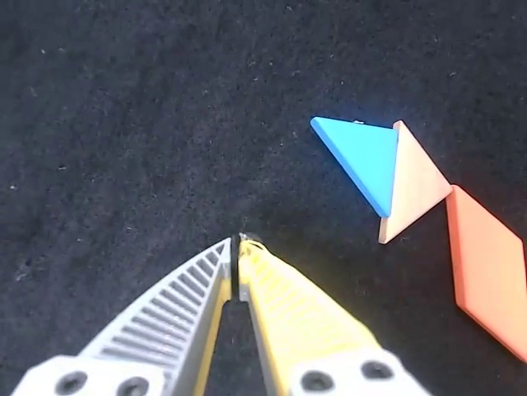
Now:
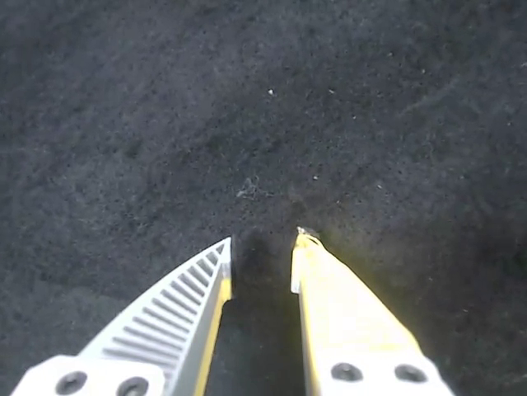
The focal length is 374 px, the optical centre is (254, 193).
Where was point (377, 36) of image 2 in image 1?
[84, 111]
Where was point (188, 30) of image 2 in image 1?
out of view
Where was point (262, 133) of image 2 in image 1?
[21, 221]
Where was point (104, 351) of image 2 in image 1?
on the gripper
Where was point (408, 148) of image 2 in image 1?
[144, 188]
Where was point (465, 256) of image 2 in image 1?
hidden
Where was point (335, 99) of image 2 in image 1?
[70, 172]
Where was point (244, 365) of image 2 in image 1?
out of view
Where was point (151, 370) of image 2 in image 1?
on the gripper
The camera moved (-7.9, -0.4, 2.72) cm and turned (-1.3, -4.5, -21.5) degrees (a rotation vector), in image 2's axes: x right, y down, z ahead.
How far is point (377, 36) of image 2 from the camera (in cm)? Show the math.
Match in image 1: (84, 111)
Lens distortion: small
Without the rotation = (84, 111) rotated by (1.3, 4.5, 21.5) degrees = (159, 54)
Shift in x = 159 - 377 = -218 px
Pixels from centre = 159 - 254 = -95 px
Depth = (focal length * move right - pixels from centre * move ahead) / shift = (374 * (-7.9) - (-95) * 2.72) / (-218) = (-2954.6 - (-258.4)) / (-218) = -2696.2 / (-218) = 12.4 cm
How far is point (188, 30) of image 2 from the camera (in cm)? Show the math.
Match in image 1: out of view, so can't triangulate
Depth: about 12.8 cm
